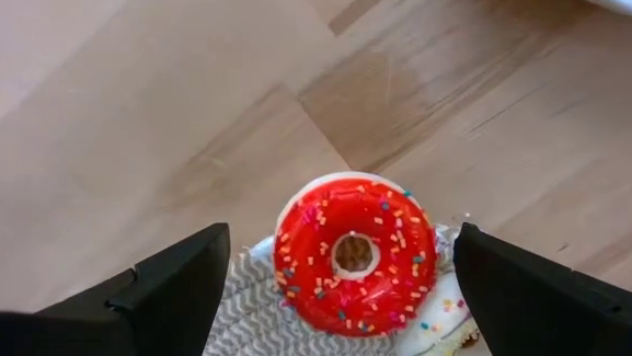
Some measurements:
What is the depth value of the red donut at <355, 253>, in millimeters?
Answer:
It's about 96 mm away.
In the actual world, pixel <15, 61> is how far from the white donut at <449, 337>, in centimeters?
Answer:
Estimated: 15 cm.
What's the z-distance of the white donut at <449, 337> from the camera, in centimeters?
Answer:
About 10 cm from the camera.
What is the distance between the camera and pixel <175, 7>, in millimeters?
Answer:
That's 106 mm.
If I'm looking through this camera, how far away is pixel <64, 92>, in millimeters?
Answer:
Depth: 109 mm.
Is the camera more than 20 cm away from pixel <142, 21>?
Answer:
Nope
